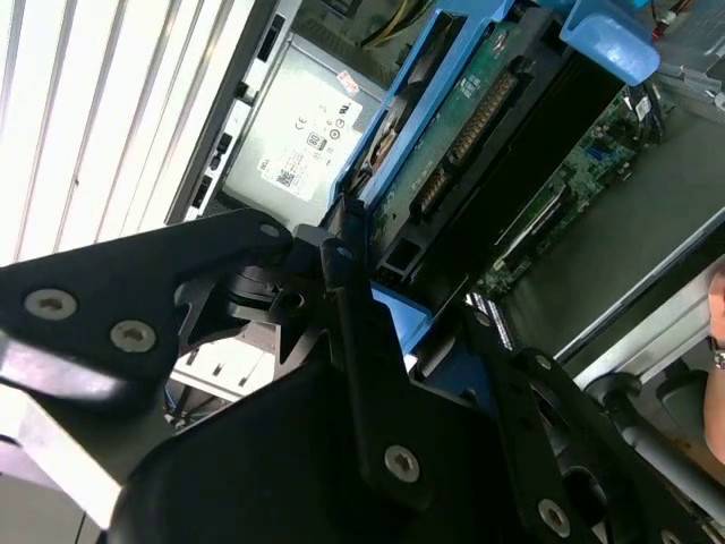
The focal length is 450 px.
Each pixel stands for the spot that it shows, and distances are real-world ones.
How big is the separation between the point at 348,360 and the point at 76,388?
4.1cm

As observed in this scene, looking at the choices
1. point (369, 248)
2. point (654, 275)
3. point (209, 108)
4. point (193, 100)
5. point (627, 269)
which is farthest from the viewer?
point (193, 100)

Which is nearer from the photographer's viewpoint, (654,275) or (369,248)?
(369,248)

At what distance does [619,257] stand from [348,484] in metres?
0.400

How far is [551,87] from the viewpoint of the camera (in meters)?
0.102

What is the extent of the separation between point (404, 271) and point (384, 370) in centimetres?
5.1

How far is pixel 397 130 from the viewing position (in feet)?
0.577

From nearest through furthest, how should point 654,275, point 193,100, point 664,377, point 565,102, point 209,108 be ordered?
point 565,102
point 209,108
point 654,275
point 193,100
point 664,377

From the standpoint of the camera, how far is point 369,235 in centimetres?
14.2

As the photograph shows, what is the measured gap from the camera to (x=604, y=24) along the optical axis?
0.293ft

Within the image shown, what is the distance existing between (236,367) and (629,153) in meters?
0.546

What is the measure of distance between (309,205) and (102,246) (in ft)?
0.822

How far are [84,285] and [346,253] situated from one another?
0.200 feet

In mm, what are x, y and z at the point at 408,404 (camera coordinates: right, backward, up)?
(8, -76, -23)

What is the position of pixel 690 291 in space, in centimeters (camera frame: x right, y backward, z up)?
(41.3, -55.7, -2.7)

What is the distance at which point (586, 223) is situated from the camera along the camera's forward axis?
46.4 centimetres

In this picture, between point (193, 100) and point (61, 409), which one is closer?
point (61, 409)

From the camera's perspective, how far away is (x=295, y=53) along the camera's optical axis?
0.270 metres

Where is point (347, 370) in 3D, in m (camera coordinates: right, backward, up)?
(-0.002, -0.077, -0.017)

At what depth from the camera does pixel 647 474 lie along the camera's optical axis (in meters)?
0.091

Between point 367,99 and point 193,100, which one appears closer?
point 367,99

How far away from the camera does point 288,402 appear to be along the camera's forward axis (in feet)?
0.240

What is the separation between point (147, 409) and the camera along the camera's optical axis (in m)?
0.066
